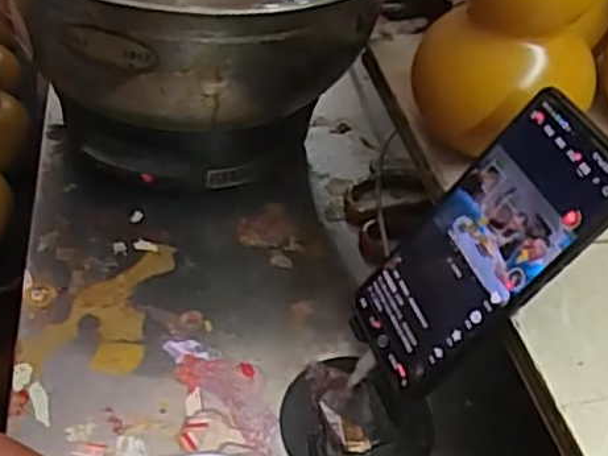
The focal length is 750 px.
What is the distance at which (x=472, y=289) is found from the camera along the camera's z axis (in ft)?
1.224

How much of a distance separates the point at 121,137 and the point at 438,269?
273 mm

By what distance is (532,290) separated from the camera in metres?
0.354

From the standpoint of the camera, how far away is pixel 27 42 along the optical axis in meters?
0.484

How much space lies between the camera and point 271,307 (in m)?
0.524

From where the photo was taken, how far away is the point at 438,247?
1.306ft

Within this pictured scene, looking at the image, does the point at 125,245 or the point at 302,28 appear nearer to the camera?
the point at 302,28

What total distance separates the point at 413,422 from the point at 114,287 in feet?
0.726

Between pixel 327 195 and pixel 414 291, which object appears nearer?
pixel 414 291

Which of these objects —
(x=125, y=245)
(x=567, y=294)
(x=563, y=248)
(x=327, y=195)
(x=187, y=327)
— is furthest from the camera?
(x=327, y=195)

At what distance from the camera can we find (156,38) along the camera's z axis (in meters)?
0.445

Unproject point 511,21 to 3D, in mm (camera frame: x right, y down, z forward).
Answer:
(113, -113, 409)

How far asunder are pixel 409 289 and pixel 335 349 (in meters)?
0.105

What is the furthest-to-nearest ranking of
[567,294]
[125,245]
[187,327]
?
[125,245], [187,327], [567,294]

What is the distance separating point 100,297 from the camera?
51.4 centimetres

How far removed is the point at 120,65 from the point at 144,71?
1.5 centimetres

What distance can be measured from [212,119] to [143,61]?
7.1cm

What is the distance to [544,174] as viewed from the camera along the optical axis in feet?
1.172

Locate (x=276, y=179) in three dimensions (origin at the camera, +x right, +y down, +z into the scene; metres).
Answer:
(-0.023, -0.039, 0.606)

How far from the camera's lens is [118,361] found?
478 mm

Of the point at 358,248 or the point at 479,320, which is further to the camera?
the point at 358,248

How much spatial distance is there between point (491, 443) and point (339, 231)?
20.3 centimetres

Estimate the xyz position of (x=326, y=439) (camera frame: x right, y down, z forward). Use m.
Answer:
(0.013, 0.126, 0.450)
